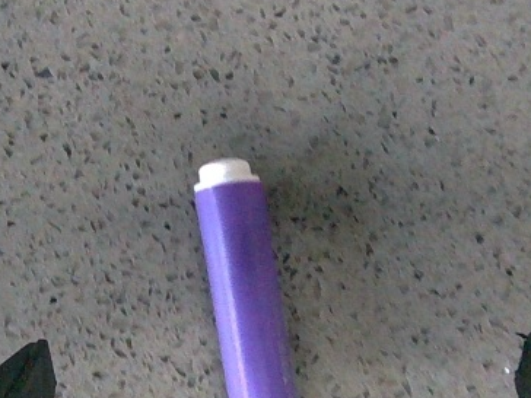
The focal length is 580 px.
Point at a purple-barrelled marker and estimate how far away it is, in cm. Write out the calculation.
Pixel: (229, 191)
Endpoints: (225, 376), (290, 365)
Size in the image = √((290 − 225)² + (376 − 365)²) = 66 px
Physical size ≈ 1.5 cm
Distance = focal length × physical size / size in the image = 580 × 1.5 / 66 = 13.2 cm
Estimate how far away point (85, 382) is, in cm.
14.4
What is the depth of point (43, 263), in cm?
14.6
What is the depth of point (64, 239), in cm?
14.5
